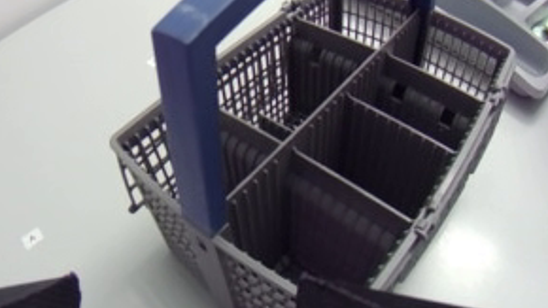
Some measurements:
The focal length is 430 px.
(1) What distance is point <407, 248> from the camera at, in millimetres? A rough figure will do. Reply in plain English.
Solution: Depth: 170 mm.
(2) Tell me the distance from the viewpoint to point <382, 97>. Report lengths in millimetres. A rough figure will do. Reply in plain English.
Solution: Maybe 273 mm.
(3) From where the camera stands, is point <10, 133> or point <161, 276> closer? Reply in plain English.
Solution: The nearer one is point <161, 276>.
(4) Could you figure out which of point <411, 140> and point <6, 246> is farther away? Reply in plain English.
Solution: Point <6, 246> is the farther one.
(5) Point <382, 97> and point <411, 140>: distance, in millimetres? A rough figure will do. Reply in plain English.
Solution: Looks like 51 mm.
